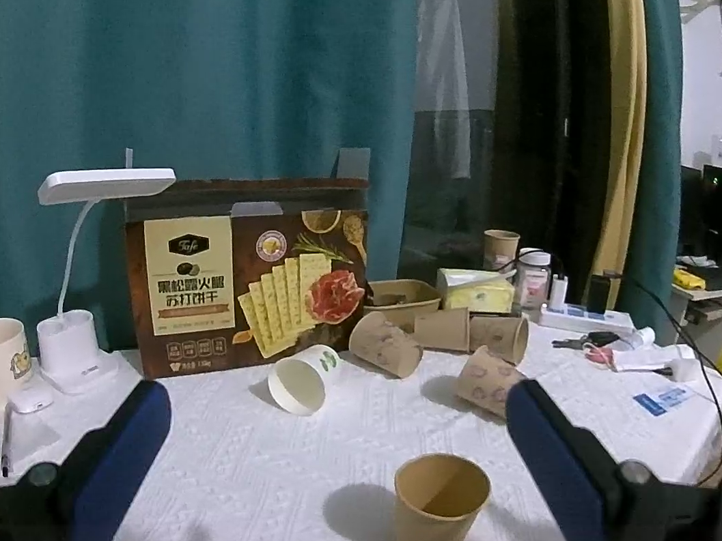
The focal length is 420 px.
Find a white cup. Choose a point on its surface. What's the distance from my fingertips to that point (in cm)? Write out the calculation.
Where the fingertips would meet: pixel (338, 370), depth ≈ 13.1 cm
White cup: pixel (300, 379), depth ≈ 51.8 cm
Forward = object depth - fingertip depth = 51.8 - 13.1 = 38.7 cm
Right of the fingertips ≈ -4.8 cm
Down from the fingertips ≈ 11.6 cm
Distance = √(forward² + right² + down²) = √(38.7² + (-4.8)² + 11.6²) = 40.7 cm
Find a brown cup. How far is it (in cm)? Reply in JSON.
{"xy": [441, 490], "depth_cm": 32.0}
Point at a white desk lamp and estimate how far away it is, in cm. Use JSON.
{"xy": [73, 361], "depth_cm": 51.1}
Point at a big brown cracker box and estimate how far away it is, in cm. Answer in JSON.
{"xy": [240, 271], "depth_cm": 57.9}
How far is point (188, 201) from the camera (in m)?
0.524
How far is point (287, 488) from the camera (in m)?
0.377
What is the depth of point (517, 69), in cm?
117.2
